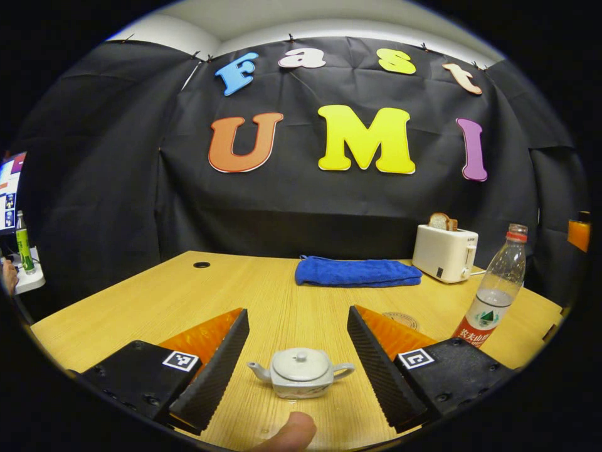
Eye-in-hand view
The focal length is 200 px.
line length the square black-and-white marker at pixel (180, 360) to pixel (357, 313) - 11.9 cm.
distance from pixel (184, 172) to pixel (320, 270) - 66.0 cm.
depth separation the square black-and-white marker at pixel (180, 360) to pixel (184, 172) - 62.2 cm.
deeper object, pixel (320, 270) vs pixel (147, 247) - Pixel (147, 247).
pixel (283, 175) camera depth - 65.2 cm.
